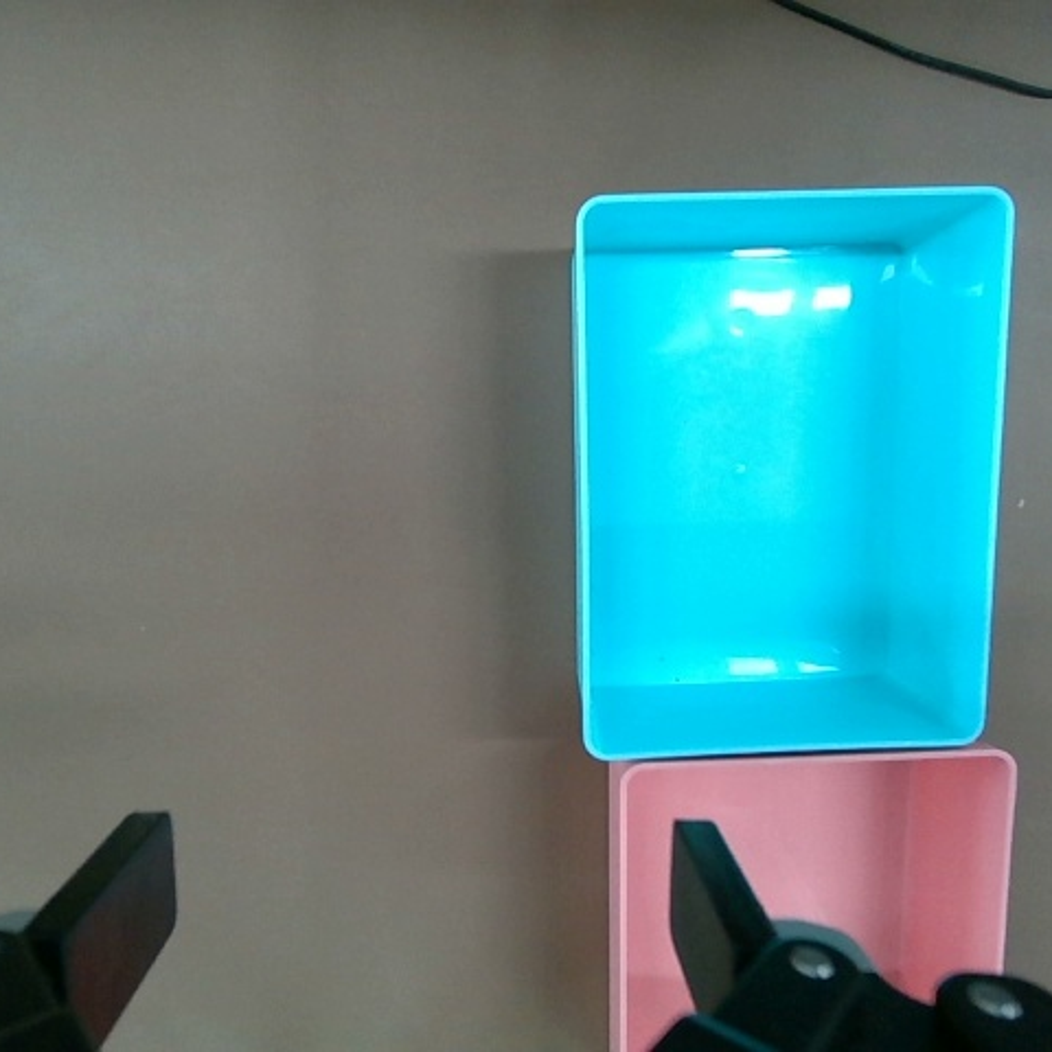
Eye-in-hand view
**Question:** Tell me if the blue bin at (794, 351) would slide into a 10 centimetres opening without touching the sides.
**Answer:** Nope

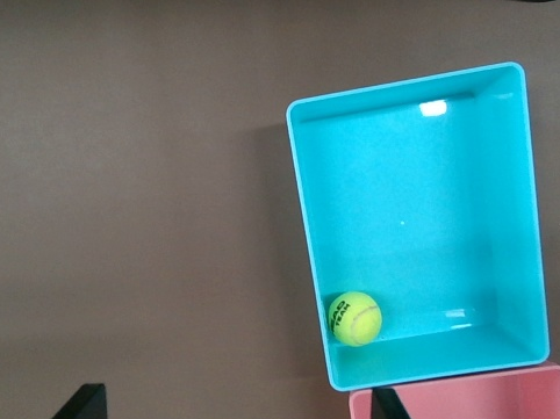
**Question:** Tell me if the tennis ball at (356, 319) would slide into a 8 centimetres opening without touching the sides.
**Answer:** Yep

